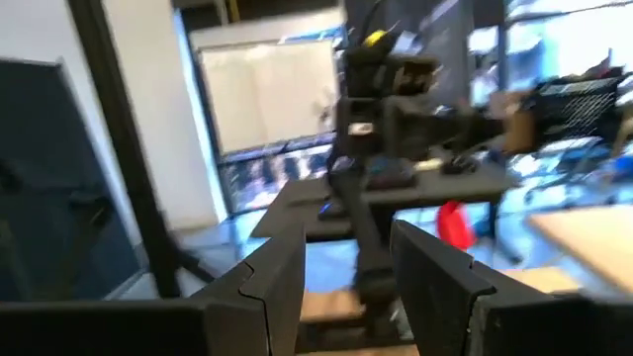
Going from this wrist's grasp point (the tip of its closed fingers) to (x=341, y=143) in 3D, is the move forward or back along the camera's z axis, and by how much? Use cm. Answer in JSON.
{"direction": "forward", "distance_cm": 19.4}

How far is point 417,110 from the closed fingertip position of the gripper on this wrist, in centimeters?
20.2

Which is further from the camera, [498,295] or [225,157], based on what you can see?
[225,157]

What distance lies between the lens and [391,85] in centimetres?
34.1

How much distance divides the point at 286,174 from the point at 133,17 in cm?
191.3

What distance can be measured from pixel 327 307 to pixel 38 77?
8.167 feet

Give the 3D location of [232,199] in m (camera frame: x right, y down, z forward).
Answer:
(-0.874, 0.205, 3.132)

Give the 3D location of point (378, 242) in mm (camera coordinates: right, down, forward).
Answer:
(98, 113, 564)

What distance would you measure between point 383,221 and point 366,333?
1.218 ft

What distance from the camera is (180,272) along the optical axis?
1.799 feet

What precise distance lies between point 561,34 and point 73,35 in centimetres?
432.2

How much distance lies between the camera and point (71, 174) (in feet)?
7.20

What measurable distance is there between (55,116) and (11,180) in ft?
1.79

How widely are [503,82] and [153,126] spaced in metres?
3.51

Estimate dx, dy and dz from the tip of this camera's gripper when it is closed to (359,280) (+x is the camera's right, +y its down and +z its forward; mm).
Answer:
(51, 151, 422)

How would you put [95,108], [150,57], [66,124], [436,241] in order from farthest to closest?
[150,57], [95,108], [66,124], [436,241]

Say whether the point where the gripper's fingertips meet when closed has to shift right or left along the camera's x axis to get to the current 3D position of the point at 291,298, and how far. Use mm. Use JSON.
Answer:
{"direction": "left", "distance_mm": 18}

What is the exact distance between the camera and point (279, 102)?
2855 millimetres

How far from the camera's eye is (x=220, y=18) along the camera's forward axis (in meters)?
3.04

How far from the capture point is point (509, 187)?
2.799ft

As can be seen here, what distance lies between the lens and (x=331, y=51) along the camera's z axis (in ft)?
9.48

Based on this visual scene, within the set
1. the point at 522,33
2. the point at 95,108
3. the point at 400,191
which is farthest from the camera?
the point at 522,33

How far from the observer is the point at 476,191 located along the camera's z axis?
86.0 centimetres

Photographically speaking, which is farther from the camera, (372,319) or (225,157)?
(225,157)

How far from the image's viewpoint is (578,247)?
0.77m

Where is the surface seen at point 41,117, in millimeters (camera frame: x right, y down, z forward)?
(-1801, -390, 2030)
